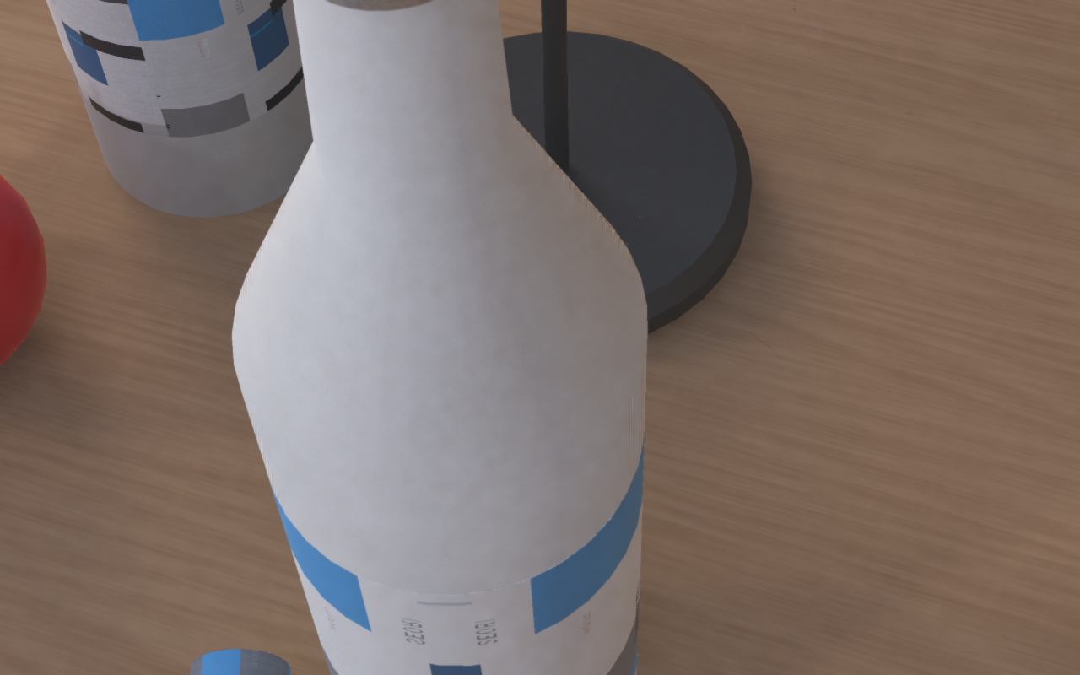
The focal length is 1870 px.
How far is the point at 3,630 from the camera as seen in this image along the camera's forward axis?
514 millimetres

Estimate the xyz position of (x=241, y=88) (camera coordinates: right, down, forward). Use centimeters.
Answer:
(-8.7, -7.3, 54.5)

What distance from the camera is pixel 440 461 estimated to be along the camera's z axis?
316 mm

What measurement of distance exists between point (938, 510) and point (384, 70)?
0.307 meters

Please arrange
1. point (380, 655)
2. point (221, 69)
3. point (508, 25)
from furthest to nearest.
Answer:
point (508, 25), point (221, 69), point (380, 655)

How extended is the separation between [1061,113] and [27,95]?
1.108 feet

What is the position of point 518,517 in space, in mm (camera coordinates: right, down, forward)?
(-4, 32, 331)

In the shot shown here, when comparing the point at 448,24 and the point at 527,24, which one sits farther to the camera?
the point at 527,24

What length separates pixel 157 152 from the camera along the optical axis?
1.849ft

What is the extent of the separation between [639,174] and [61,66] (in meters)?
0.202

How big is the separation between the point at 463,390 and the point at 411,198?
3.9 centimetres

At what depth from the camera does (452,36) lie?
0.261 m

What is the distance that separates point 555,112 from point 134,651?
193 millimetres

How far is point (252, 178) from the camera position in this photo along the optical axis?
57.9 centimetres

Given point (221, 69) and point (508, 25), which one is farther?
point (508, 25)

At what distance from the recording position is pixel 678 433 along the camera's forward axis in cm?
54.1

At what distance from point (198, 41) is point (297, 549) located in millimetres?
202

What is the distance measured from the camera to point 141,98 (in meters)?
0.542

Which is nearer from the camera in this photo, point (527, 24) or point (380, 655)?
point (380, 655)

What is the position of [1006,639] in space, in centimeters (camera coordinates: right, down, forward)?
(12.5, 8.1, 50.3)

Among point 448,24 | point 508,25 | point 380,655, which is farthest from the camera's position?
point 508,25

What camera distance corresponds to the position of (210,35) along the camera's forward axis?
1.715 feet

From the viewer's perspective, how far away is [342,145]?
0.917 ft
